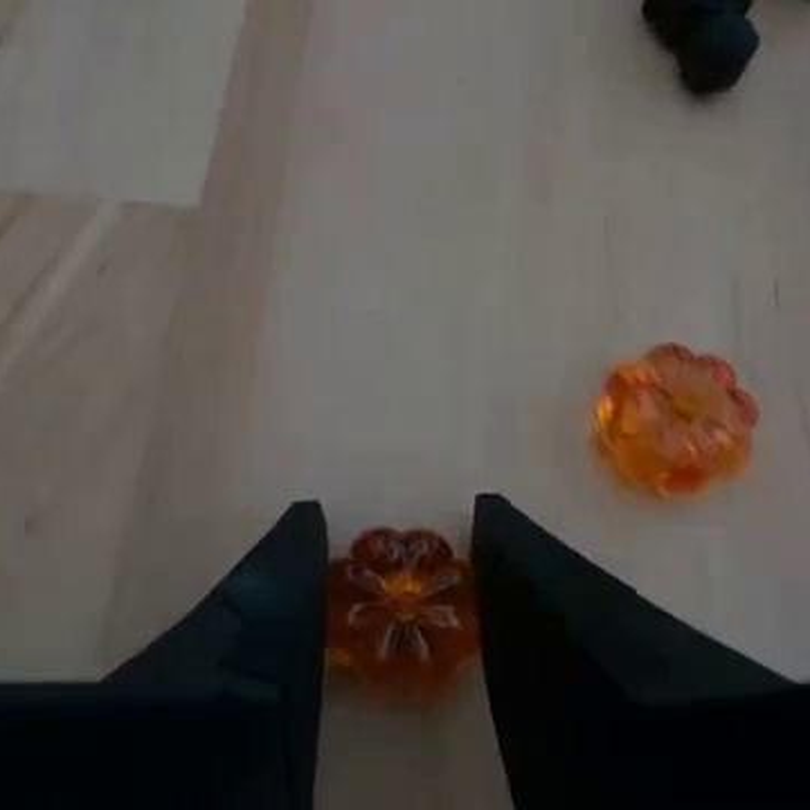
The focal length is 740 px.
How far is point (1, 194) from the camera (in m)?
0.125
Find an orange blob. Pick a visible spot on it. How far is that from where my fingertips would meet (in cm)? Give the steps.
Where the fingertips would meet: at (387, 535), depth ≈ 10.9 cm
Orange blob: at (676, 412), depth ≈ 10.3 cm
Ahead = object depth − fingertip depth = 10.3 − 10.9 = -0.6 cm
Right of the fingertips ≈ 4.0 cm
Down from the fingertips ≈ -1.8 cm
Total distance = √(ahead² + right² + down²) = √((-0.6)² + 4.0² + (-1.8)²) = 4.4 cm
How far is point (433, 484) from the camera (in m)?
0.107
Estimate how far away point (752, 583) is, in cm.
10.3
